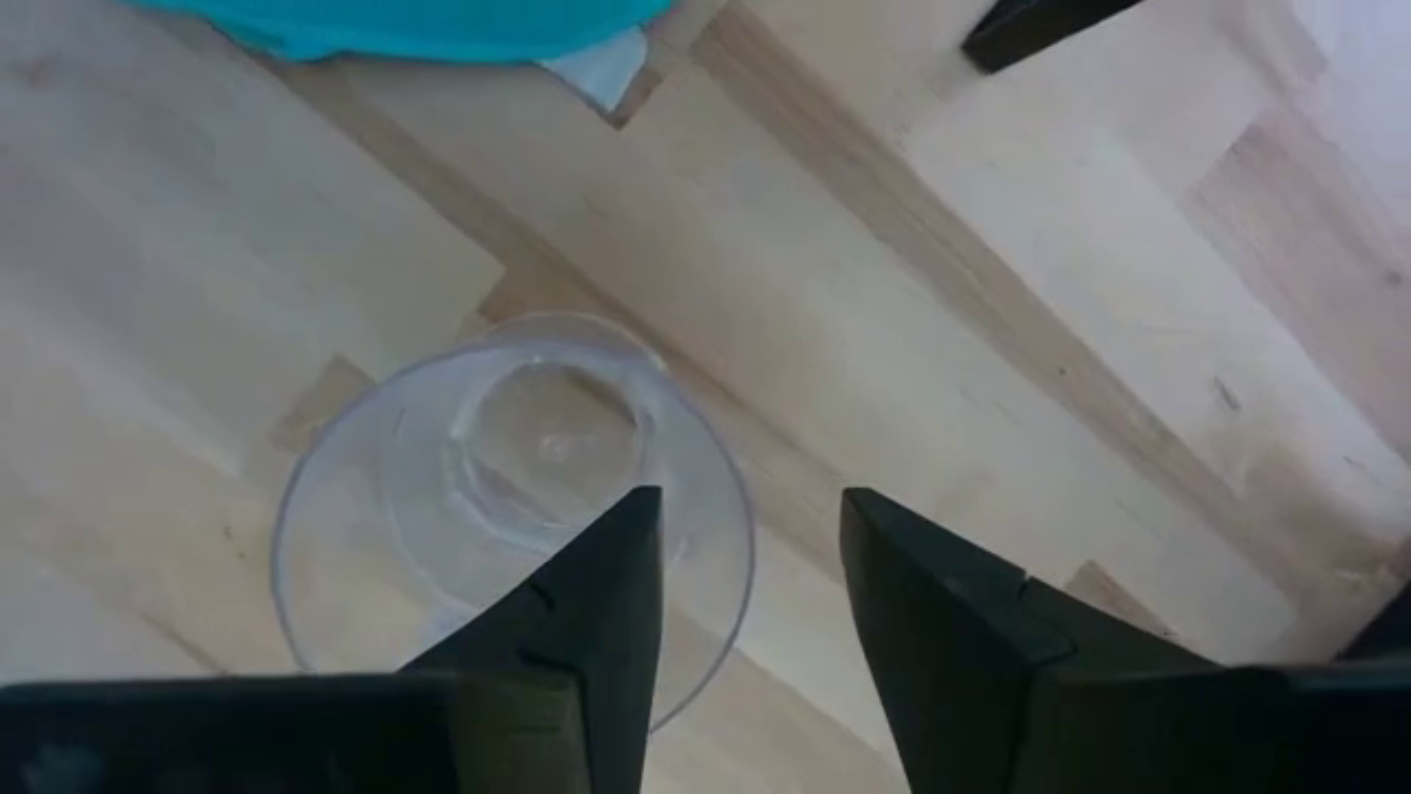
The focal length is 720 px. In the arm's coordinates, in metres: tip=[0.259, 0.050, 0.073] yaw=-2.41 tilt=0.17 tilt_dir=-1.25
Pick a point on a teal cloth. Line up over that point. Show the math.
Teal cloth: at (472, 31)
Where the gripper would land: (720, 399)
Gap right in the picture ≈ -0.056 m
Gap up in the picture ≈ 0.087 m
Picture right, in the arm's axes = (cos(yaw), sin(yaw)) = (cos(-2.41), sin(-2.41)) = (-0.744, -0.668)
Picture up, in the arm's axes = (-sin(yaw), cos(yaw)) = (0.668, -0.744)
Move = gap right × picture right + gap up × picture up = -0.056 × (-0.744, -0.668) + 0.087 × (0.668, -0.744) = (0.100, -0.027) m
Target = tip + move = (0.259, 0.050) + (0.100, -0.027) = (0.359, 0.023) m
Distance to move = √(0.100² + (-0.027)²) = 0.104 m
Lined up to begin with (within 0.02 m)? 0.104 ≥ 0.02, so no
